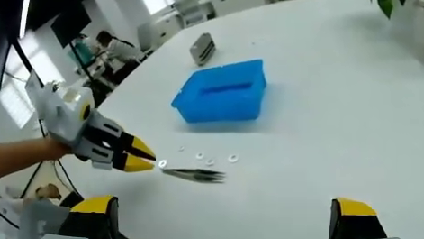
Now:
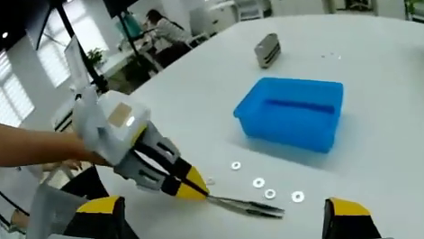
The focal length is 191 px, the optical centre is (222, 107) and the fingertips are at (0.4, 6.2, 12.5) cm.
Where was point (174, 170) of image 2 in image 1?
[121, 144]
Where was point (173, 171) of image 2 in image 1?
[120, 146]
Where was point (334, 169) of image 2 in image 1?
[264, 130]
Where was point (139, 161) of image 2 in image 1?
[91, 142]
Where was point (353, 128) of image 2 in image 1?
[280, 95]
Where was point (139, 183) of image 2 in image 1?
[93, 160]
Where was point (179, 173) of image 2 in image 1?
[125, 146]
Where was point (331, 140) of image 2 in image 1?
[258, 108]
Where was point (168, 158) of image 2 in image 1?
[114, 134]
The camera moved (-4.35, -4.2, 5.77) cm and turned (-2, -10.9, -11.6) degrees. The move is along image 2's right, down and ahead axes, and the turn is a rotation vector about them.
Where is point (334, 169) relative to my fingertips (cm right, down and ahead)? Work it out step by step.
In image 1: (264, 130)
Lens distortion: too large to triangulate
Estimated depth ≈ 22.4 cm
Right of the camera ≈ 15.6 cm
Down from the camera ≈ 8.5 cm
From the fingertips = (right, down, depth) - fingertips = (15.6, 8.5, 22.4) - (0.4, 6.2, 12.5) = (15.2, 2.3, 9.9) cm
Between the fingers? no
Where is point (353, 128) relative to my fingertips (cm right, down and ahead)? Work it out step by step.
In image 1: (280, 95)
Lens distortion: too large to triangulate
Estimated depth ≈ 26.2 cm
Right of the camera ≈ 21.7 cm
Down from the camera ≈ 3.4 cm
From the fingertips = (right, down, depth) - fingertips = (21.7, 3.4, 26.2) - (0.4, 6.2, 12.5) = (21.3, -2.8, 13.7) cm
Between the fingers? no
